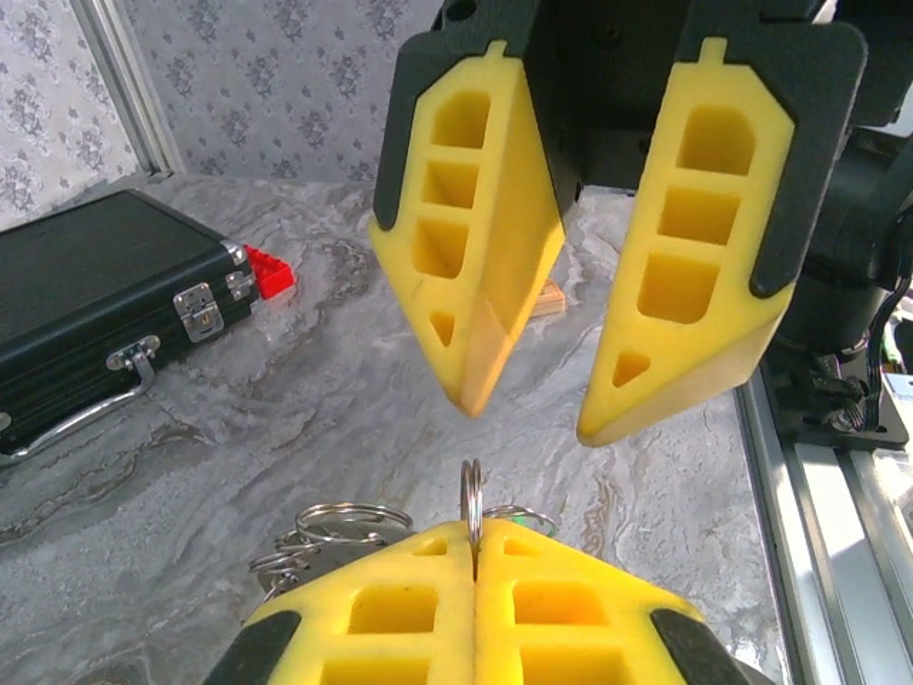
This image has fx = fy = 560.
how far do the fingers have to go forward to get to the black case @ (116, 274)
302 millimetres ahead.
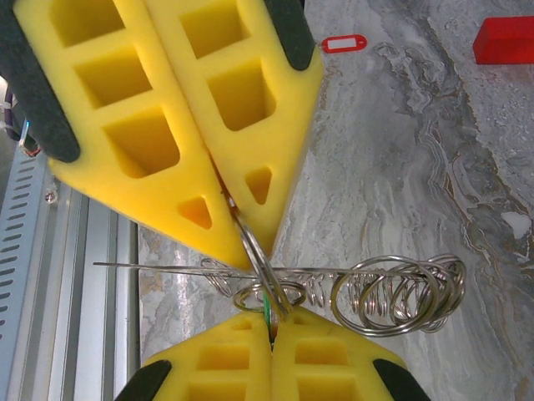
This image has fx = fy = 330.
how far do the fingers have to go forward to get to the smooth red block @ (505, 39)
254 millimetres ahead.
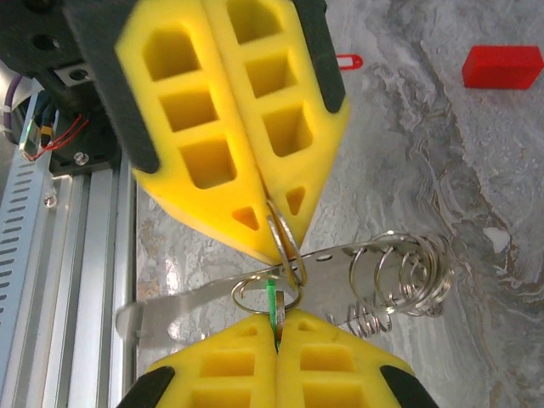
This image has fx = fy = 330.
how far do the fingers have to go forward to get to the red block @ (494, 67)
272 millimetres ahead.
